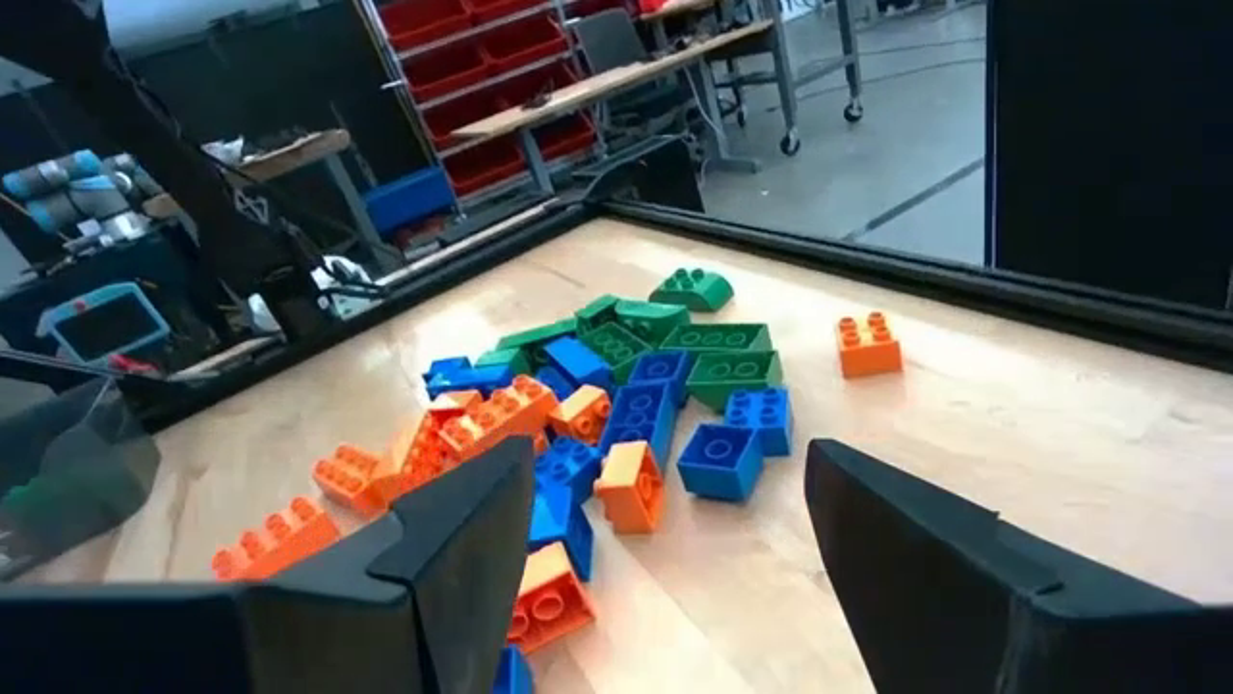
**I need the width of the blue block at pixel (721, 455). Answer in a sentence.**
Measured across, the blue block at pixel (721, 455) comes to 1.6 inches.

**Depth of the blue block at pixel (721, 455) from the viewer? Answer in a sentence.**
Along the camera's viewing axis, the blue block at pixel (721, 455) is 11.8 inches out.

**Estimate the distance that separates the blue block at pixel (721, 455) and the orange block at pixel (630, 482). Answer in a sentence.**
A straight line from the blue block at pixel (721, 455) to the orange block at pixel (630, 482) would be 1.8 inches long.

